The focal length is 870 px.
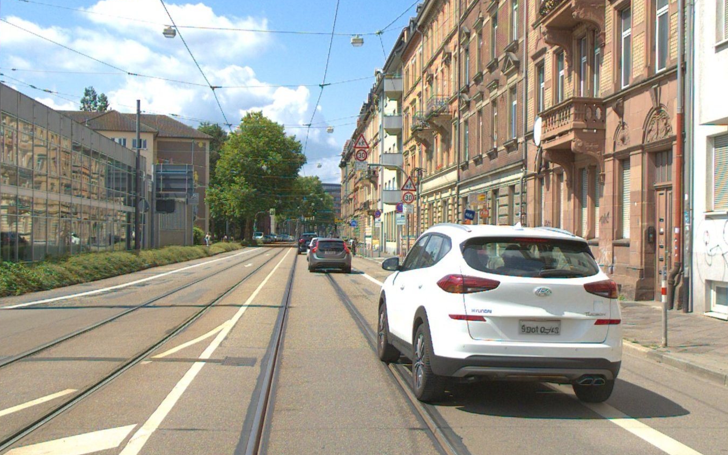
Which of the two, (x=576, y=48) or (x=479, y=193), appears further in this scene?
(x=479, y=193)

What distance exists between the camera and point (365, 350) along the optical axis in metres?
11.7

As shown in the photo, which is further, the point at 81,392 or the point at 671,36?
the point at 671,36

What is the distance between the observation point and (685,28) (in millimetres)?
17763

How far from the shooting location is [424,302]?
8362 millimetres

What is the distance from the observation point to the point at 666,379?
9880mm

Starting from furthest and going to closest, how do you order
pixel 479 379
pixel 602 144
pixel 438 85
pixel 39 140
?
pixel 438 85, pixel 39 140, pixel 602 144, pixel 479 379

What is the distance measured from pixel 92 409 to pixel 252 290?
53.6ft

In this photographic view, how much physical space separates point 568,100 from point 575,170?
3.01 meters

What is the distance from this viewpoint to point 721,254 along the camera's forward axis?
16.2 meters

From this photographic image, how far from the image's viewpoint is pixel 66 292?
22.5m

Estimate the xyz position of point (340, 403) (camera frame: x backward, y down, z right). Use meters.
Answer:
(-7.91, 1.54, -0.21)

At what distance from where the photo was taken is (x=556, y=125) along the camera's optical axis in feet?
79.3

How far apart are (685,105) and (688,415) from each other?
11369 millimetres

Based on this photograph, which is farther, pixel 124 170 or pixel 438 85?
pixel 124 170

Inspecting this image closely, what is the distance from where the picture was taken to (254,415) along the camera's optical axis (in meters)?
7.40

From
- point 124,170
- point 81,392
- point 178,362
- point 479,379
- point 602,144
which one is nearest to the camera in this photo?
point 479,379

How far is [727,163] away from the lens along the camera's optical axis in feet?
53.5

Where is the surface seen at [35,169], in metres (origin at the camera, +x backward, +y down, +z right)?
(-39.36, -2.50, -14.83)

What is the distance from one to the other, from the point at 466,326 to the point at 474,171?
107ft

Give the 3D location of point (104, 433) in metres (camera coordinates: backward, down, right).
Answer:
(-6.56, 1.48, -1.96)

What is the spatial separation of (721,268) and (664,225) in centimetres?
351

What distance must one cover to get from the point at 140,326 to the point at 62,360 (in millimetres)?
3867
